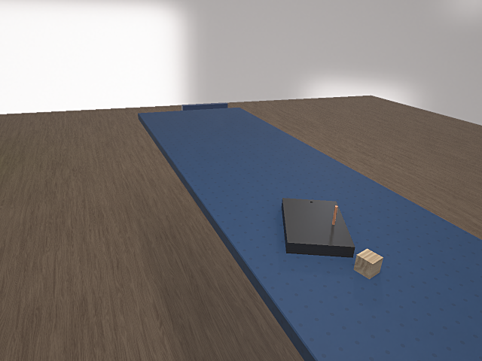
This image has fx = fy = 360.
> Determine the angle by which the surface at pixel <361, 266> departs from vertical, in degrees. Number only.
0
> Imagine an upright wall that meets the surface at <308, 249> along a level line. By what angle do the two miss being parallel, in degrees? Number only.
0
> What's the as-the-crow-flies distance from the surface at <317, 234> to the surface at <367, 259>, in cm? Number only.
11.7
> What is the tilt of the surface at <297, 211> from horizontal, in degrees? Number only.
0
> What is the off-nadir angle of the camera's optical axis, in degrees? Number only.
66
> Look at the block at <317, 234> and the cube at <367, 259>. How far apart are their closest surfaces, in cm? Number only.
2.3
